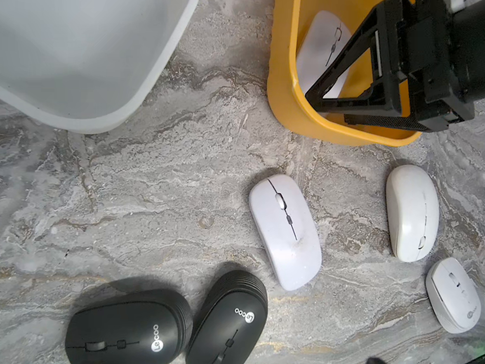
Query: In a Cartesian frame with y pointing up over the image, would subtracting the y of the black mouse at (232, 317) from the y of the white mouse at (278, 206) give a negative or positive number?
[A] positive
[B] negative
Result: A
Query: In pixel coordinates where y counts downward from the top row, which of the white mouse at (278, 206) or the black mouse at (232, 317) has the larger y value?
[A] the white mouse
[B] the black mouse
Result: B
